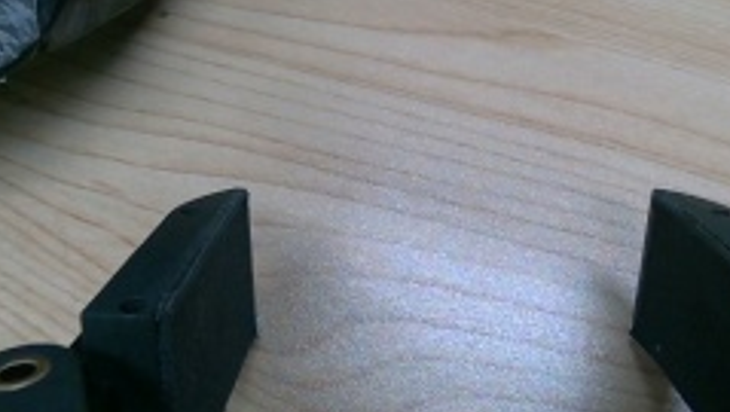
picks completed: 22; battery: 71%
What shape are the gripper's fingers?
They are blocky, with flat inner faces and angled tops.
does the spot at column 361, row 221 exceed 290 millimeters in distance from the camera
No.
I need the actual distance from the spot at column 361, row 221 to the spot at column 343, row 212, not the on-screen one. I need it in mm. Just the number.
4
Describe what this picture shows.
Two dark gripper fingers are held open over a bare patch of light, grainy surface, with part of a greyish-blue object in the top left corner.
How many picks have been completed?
22 picks
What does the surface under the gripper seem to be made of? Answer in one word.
Wood
